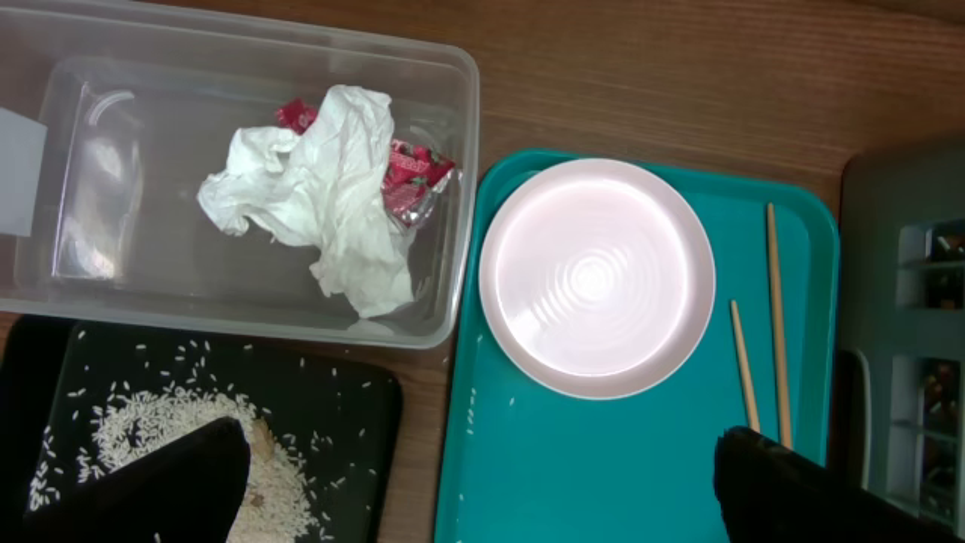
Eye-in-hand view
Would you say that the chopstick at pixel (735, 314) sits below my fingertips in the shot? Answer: No.
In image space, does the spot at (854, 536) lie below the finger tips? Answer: Yes.
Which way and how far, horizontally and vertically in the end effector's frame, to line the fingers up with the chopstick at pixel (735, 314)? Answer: Right 20.9 cm, down 13.7 cm.
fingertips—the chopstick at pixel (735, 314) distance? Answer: 37.4 cm.
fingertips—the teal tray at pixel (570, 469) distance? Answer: 32.4 cm.
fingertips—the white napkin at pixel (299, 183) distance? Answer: 29.8 cm.
